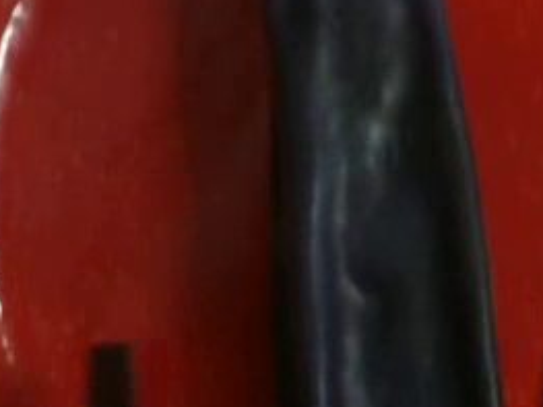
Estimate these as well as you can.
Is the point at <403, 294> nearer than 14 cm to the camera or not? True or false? False
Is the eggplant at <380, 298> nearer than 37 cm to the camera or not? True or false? True
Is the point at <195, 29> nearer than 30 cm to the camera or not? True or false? True
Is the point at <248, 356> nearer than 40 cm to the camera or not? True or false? True
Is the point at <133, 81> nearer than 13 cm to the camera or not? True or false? False
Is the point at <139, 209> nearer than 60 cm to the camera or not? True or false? True
